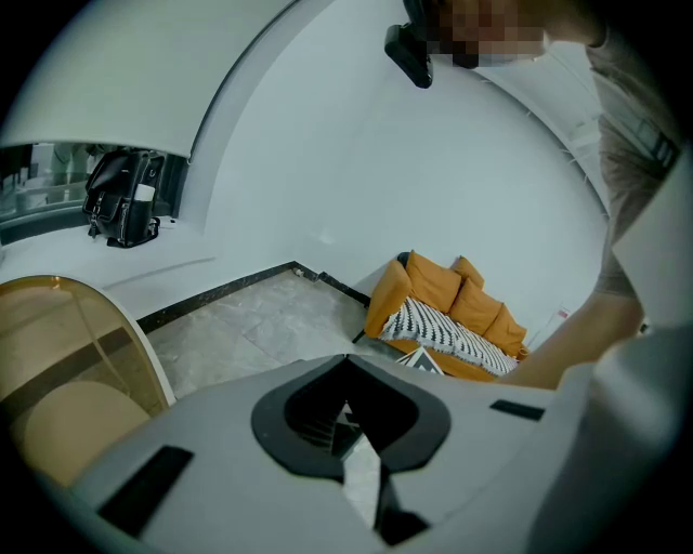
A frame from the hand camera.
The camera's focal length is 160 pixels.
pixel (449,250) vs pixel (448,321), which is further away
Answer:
Pixel (449,250).
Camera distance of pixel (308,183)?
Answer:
Approximately 1.008 m.
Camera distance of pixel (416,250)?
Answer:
Approximately 1.352 m.
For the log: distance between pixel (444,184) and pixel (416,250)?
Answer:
Approximately 0.623 m.
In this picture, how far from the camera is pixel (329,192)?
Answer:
Approximately 1.340 m.
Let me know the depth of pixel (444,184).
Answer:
Approximately 1.148 m.
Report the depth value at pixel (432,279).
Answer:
Approximately 1.167 m.
